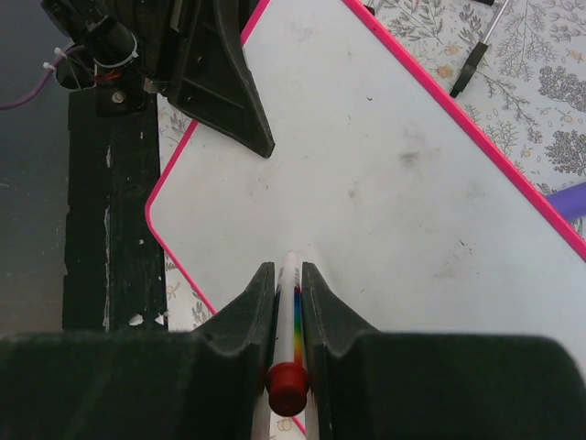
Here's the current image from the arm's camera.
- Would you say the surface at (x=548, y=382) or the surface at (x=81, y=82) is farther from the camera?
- The surface at (x=81, y=82).
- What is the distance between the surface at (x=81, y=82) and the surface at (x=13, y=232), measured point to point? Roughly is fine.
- 0.23 metres.
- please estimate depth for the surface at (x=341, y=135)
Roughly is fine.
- 0.23 metres.
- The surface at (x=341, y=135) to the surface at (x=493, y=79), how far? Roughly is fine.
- 0.35 metres.
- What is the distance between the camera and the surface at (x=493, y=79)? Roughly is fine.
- 0.46 metres.
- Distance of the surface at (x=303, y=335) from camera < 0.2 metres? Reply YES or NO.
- YES.
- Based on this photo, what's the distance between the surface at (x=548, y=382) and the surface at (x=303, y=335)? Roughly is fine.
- 0.07 metres.
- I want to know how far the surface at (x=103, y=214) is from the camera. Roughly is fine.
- 0.44 metres.
